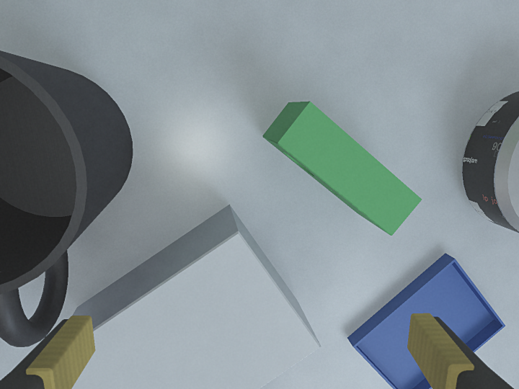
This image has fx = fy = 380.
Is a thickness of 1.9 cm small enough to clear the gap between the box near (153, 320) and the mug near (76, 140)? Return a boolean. false
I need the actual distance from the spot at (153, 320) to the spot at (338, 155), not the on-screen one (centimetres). 11.2
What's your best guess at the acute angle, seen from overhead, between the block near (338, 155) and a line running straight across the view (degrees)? 39
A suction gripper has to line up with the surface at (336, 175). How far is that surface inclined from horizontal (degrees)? 0
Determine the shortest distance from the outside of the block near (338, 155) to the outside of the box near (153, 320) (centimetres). 4.1
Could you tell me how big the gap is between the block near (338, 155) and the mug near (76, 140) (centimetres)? 6.9
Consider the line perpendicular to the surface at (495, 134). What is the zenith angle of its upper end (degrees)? 90
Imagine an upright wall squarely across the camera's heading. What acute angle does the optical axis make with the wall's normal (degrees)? 74
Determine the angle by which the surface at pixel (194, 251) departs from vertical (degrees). 0
